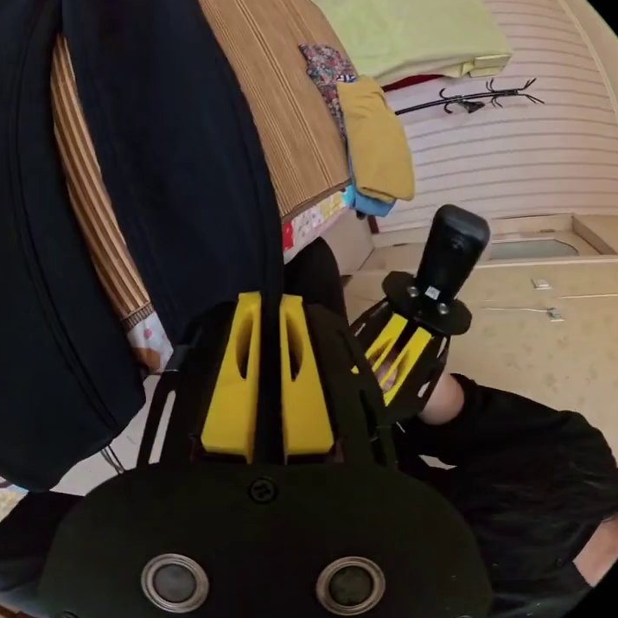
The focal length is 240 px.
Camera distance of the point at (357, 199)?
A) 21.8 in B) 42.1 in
A) 21.8 in
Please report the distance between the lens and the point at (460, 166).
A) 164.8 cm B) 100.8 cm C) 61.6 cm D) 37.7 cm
A) 164.8 cm
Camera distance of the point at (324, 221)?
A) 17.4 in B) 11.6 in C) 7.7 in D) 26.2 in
A) 17.4 in
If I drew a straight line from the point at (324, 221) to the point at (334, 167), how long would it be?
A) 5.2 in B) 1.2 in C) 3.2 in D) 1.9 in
A) 5.2 in
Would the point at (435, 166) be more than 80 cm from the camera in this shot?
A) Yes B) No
A) Yes
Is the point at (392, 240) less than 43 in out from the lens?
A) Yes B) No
B) No
